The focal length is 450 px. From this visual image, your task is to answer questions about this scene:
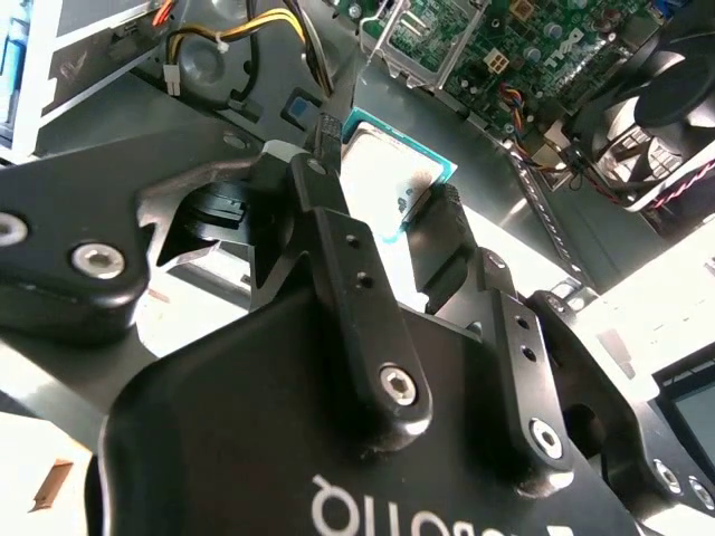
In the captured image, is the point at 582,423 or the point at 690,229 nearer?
the point at 582,423

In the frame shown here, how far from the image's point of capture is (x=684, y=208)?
0.19 m

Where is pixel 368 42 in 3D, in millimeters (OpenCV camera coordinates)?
(8, -141, 278)

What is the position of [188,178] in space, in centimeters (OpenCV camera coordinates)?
(-3.5, -1.8, 9.2)

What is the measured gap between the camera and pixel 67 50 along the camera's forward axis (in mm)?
181

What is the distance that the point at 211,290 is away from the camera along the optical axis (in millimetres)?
214

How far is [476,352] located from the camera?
0.317 ft

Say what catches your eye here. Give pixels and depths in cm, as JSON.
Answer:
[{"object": "black fan", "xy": [670, 89], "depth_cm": 20.2}, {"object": "socket", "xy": [419, 44], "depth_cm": 28.2}, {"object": "cpu", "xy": [393, 168], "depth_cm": 14.6}]

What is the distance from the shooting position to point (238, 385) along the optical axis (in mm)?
64

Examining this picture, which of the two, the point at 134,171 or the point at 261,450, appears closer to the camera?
the point at 261,450

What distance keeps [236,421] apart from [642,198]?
0.19 metres

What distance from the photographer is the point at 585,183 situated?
26.9 cm

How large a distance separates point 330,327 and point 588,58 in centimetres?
29.5

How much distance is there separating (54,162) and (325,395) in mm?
61

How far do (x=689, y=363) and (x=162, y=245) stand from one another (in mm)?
1880

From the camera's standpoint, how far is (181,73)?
30.3 centimetres

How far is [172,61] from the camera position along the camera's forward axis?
0.29m

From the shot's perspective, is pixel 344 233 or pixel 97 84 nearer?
pixel 344 233
